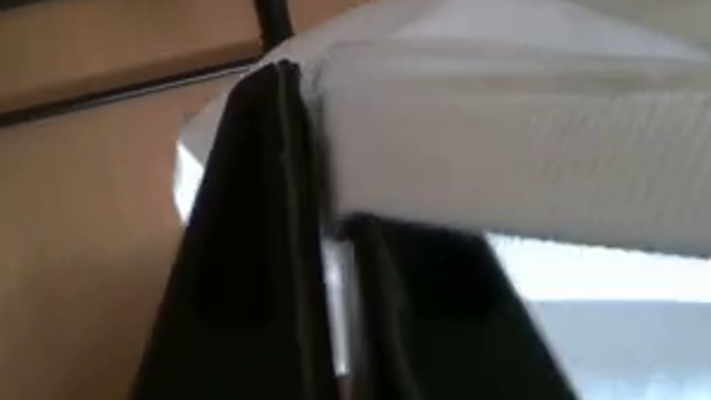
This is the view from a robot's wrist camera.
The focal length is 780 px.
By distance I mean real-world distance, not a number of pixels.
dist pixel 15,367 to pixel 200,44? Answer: Approx. 51 cm.
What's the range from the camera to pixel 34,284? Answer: Approx. 102 cm.
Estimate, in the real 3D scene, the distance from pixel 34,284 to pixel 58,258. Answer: Approx. 5 cm.
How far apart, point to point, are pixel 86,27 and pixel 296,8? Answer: Approx. 31 cm.
